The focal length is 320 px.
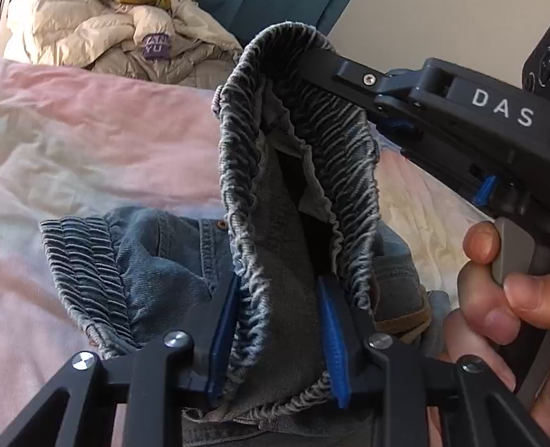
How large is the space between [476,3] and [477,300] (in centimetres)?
171.3

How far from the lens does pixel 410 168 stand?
88.2 centimetres

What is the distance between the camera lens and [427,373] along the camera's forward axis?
69 mm

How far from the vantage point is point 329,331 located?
0.092 m

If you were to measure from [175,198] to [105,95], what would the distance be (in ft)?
0.664

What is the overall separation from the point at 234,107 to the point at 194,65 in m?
0.980

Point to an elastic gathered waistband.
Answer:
(247, 137)

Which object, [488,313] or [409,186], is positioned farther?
[409,186]

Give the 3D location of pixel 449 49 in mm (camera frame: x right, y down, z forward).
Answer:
(870, -849, 1204)

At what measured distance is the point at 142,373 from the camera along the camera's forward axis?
64 millimetres

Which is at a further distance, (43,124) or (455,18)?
(455,18)

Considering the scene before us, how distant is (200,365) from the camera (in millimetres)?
74

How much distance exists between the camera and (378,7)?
1429 mm

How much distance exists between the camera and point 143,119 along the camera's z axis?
391 mm

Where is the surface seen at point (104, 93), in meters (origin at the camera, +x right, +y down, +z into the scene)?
(-0.241, -0.179, 0.366)

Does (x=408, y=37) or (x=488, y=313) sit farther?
(x=408, y=37)

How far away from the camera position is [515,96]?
6.8 centimetres

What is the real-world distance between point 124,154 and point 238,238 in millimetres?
284
